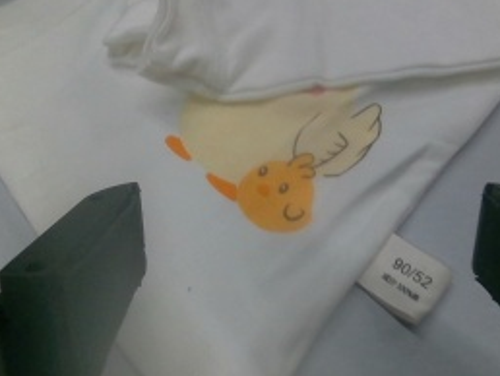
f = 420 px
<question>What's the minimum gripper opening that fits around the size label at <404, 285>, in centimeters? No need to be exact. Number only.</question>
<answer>2</answer>
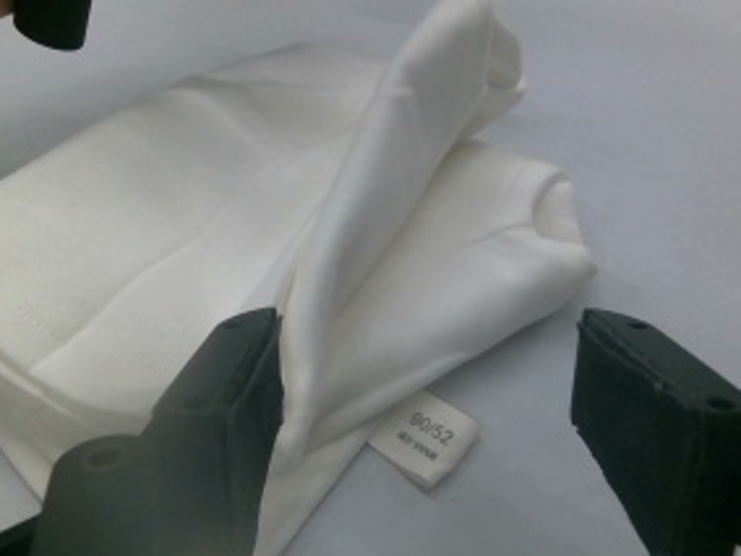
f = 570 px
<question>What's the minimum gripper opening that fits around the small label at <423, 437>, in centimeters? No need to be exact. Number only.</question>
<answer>2</answer>
